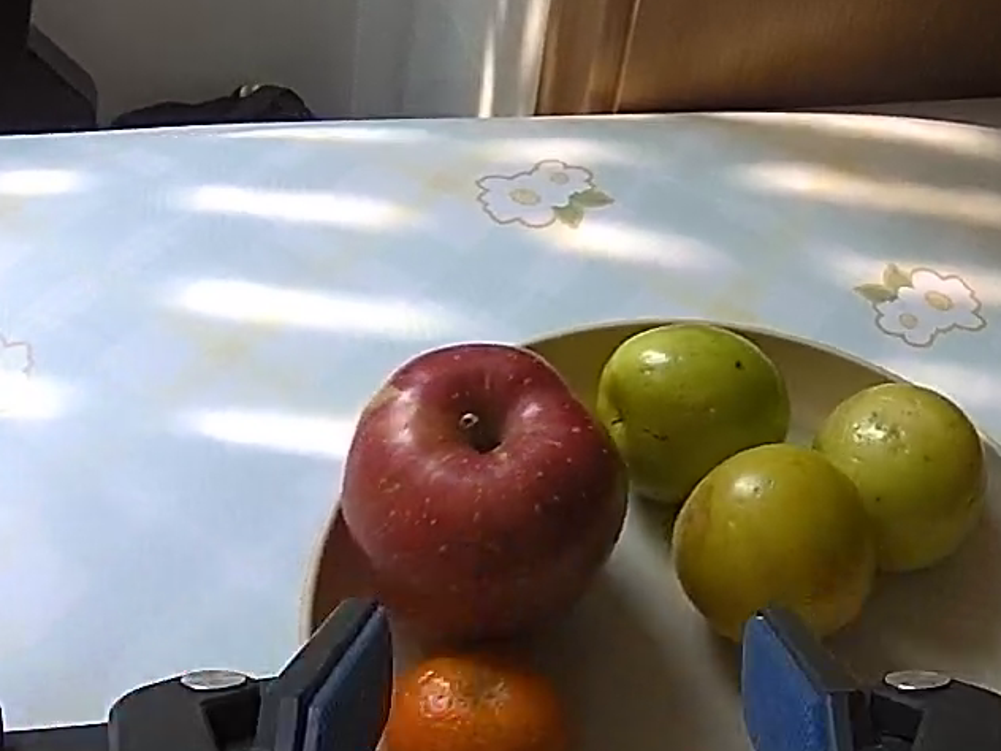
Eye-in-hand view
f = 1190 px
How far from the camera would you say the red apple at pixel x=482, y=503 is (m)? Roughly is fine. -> About 0.23 m from the camera.
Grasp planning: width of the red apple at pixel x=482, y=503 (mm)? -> It measures about 57 mm.
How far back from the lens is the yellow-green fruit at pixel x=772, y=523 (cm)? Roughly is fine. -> It's 26 cm away.
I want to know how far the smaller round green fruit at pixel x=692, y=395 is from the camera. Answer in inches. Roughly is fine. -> That's 11 in.
